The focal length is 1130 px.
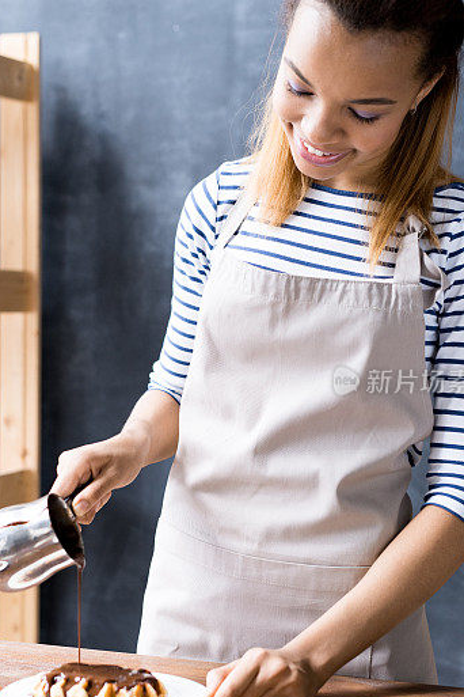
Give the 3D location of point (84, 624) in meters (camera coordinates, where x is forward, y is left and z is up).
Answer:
(2.93, 0.38, -0.72)

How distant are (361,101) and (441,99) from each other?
0.80ft

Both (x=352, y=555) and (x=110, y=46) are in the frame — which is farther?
(x=110, y=46)

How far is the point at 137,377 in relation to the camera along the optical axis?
2882 millimetres

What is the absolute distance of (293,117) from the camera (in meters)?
1.57

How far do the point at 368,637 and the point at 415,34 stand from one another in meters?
0.79

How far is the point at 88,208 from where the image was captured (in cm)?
291

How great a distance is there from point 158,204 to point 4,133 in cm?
43

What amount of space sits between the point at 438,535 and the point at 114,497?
151 cm

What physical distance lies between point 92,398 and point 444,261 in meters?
1.44

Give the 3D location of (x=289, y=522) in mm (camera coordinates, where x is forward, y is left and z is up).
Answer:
(1629, -83, -251)

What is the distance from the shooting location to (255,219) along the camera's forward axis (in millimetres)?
1794

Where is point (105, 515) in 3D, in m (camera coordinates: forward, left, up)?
(2.91, 0.33, -0.43)

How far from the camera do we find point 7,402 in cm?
288

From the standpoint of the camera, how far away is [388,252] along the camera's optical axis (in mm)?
1689

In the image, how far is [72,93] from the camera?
2917mm

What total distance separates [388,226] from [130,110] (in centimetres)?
136

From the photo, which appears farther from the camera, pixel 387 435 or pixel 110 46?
pixel 110 46

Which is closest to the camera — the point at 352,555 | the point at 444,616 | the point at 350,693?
the point at 350,693

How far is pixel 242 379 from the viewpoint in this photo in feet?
5.61

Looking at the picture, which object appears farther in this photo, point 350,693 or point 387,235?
point 387,235

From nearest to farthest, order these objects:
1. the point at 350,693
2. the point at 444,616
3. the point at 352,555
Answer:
the point at 350,693 < the point at 352,555 < the point at 444,616

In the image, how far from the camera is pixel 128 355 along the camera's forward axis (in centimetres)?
289
